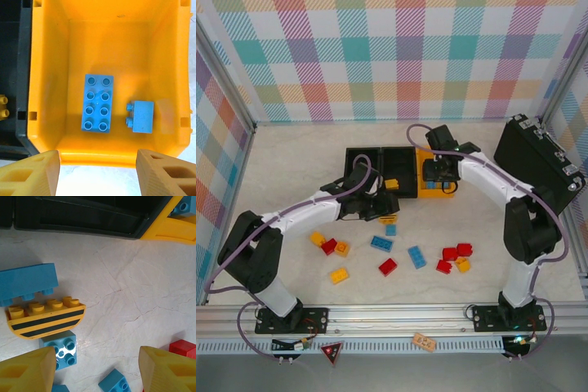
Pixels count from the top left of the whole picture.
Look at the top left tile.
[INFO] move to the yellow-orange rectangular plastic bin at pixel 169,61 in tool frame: right: 59mm / up: 42mm / forward: 62mm
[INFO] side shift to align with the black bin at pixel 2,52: left: 123mm
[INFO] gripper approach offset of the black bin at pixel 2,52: 145mm
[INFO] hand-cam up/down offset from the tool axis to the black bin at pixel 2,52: up: 34mm
